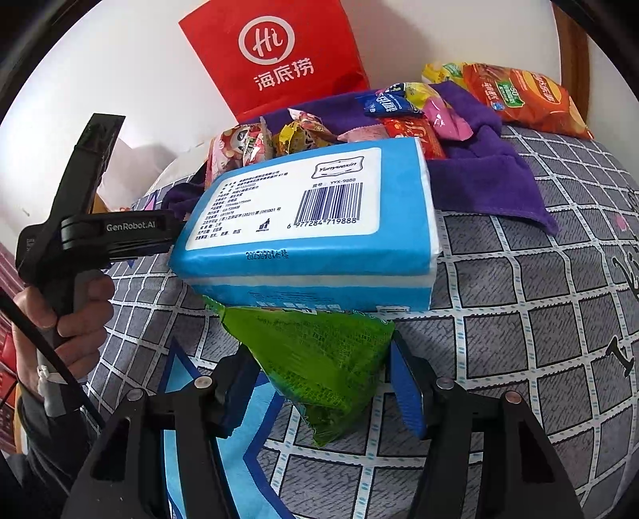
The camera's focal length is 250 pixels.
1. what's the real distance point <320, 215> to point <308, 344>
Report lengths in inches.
2.1
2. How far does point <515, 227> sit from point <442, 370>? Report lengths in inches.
4.4
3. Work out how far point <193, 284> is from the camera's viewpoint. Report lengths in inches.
5.9
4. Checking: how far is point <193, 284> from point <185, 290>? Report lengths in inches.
2.3
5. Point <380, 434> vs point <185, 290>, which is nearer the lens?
point <380, 434>
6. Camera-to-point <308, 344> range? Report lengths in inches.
3.6
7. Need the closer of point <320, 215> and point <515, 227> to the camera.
point <320, 215>
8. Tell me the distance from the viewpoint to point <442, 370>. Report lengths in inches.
4.1
